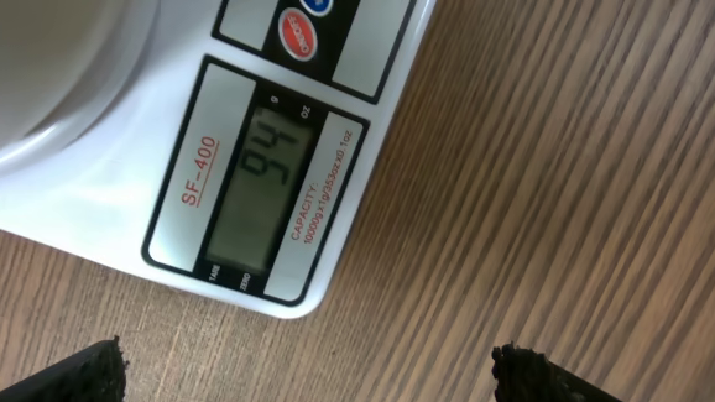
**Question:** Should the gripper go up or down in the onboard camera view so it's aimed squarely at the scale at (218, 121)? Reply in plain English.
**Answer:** For the fingers to point right at the scale, the wrist-cam view says move up.

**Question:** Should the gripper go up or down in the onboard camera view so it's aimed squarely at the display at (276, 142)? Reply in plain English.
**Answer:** For the fingers to point right at the display, the wrist-cam view says move up.

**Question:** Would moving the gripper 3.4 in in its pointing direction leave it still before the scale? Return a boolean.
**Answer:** False

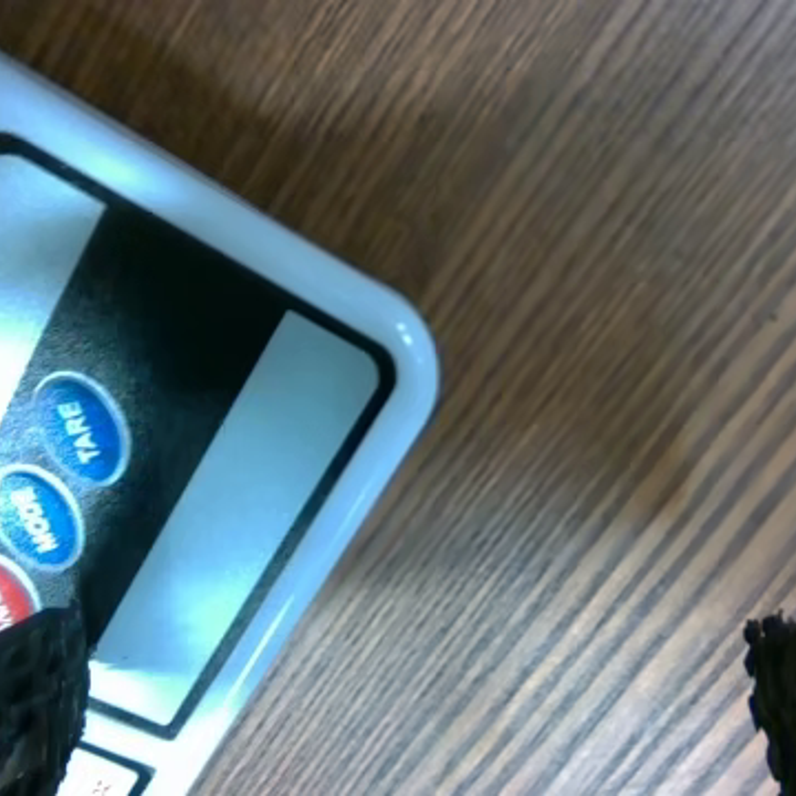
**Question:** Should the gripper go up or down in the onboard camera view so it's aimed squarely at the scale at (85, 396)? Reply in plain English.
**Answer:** For the fingers to point right at the scale, the wrist-cam view says move up.

